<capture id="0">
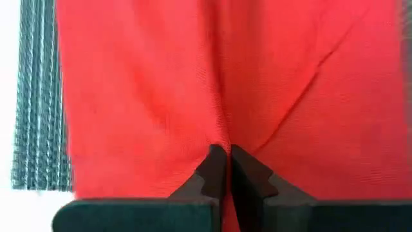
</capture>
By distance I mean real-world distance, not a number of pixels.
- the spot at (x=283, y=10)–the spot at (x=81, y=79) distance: 0.13 m
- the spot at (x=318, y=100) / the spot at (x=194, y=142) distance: 0.08 m
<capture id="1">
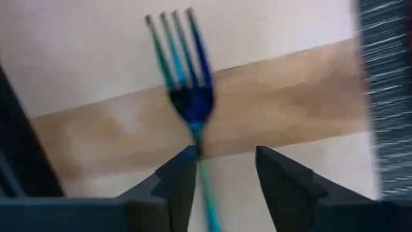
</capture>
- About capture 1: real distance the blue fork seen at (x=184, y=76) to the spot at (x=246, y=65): 0.03 m
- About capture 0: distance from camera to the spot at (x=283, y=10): 0.12 m
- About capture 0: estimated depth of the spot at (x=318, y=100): 0.12 m
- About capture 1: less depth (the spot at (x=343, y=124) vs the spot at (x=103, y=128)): the spot at (x=343, y=124)
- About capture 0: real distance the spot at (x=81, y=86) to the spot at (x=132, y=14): 0.06 m
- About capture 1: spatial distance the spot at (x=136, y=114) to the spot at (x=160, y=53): 0.04 m
